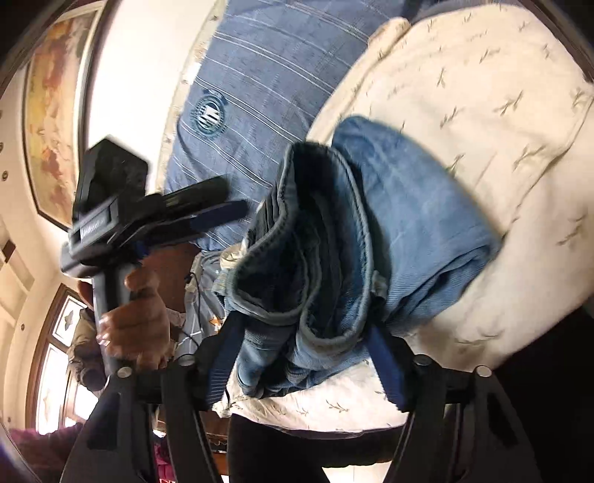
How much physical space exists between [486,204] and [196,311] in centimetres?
81.7

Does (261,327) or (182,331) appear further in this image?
(182,331)

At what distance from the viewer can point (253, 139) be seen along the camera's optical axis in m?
0.56

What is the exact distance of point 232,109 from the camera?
0.52 m

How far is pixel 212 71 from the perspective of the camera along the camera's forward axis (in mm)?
464

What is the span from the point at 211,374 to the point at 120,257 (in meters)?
0.14

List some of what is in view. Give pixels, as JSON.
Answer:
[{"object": "folded blue pants", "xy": [371, 230]}]

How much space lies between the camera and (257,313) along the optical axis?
0.11m

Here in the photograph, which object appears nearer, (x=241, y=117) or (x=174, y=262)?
(x=241, y=117)

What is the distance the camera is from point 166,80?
1.966 ft

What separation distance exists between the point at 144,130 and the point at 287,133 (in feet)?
2.53

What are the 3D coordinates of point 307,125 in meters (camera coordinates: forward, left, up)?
(0.491, -0.016, 0.309)

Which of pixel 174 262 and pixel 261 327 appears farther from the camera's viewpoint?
pixel 174 262

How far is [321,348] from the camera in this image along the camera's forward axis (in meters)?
0.10

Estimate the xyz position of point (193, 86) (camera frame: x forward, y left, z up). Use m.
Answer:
(0.511, 0.332, 0.517)

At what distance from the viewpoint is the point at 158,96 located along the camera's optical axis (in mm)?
649

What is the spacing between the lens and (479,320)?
79 millimetres

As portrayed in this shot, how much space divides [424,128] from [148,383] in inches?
7.96
